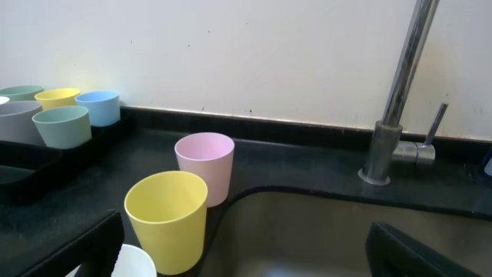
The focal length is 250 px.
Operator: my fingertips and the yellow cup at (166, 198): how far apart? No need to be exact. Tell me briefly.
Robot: Close to 199 millimeters.
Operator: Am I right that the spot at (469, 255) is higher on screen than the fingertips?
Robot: No.
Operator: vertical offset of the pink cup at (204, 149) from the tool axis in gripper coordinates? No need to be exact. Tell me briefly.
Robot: Move 108 millimeters down.
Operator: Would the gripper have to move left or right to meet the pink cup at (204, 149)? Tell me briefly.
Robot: It's left for the pink cup at (204, 149).
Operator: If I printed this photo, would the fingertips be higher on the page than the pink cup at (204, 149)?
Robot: No.
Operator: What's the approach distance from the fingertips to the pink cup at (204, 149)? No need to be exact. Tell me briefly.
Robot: About 237 millimeters, forward only.
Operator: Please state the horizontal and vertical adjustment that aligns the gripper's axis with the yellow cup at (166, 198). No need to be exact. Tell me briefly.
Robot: Shift 89 millimeters to the left and 113 millimeters down.
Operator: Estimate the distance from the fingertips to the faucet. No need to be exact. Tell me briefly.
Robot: I'd put it at 352 millimeters.
